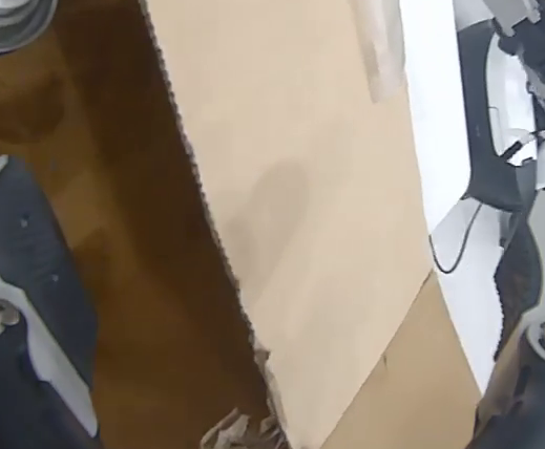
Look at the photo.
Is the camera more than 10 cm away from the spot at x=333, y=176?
yes

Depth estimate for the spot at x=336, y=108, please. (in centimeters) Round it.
About 16 cm from the camera.

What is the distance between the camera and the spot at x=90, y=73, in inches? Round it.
Estimated at 10 in.

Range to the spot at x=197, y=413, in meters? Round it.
Approximately 0.18 m.

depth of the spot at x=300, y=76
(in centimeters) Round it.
About 15 cm.

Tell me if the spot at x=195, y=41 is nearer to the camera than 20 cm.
yes

